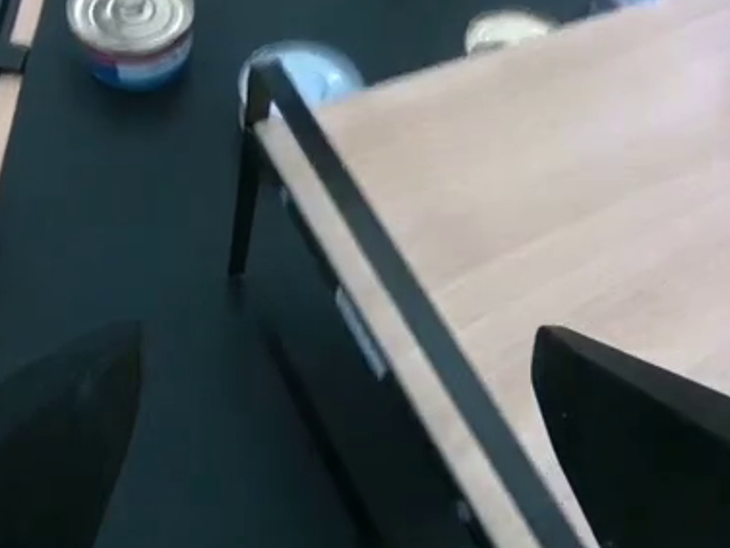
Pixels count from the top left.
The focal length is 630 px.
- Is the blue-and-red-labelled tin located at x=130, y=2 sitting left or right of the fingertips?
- Left.
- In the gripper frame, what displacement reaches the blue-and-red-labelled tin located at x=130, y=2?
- 12.0 cm left, 5.6 cm up and 37.2 cm forward.
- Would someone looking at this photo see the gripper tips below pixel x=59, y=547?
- No.
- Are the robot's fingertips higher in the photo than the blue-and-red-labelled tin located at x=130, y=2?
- No.
